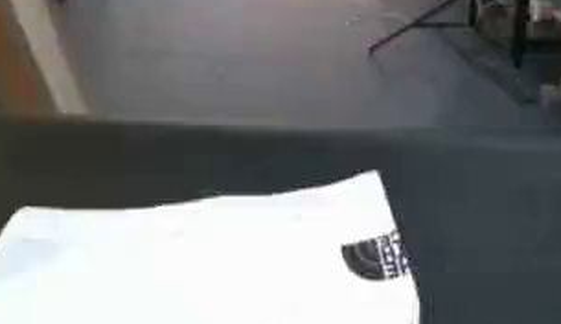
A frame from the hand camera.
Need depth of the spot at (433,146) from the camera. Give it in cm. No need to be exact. 33 cm
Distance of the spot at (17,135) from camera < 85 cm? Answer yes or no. yes
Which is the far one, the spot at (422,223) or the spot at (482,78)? the spot at (482,78)
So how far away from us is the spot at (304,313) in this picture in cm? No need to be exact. 24 cm
